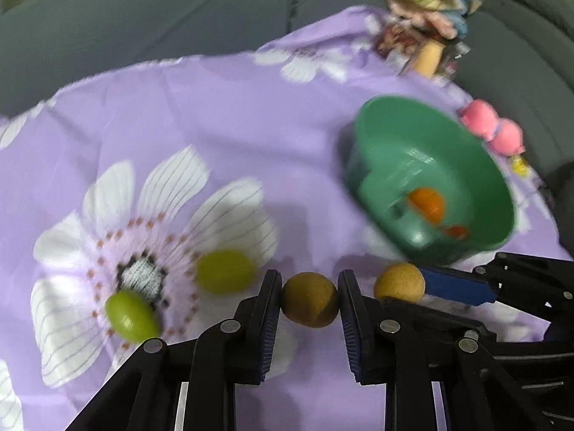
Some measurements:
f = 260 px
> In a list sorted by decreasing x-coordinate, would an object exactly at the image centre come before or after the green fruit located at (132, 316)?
before
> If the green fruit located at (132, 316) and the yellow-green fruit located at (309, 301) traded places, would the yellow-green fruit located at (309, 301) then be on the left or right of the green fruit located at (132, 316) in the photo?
left
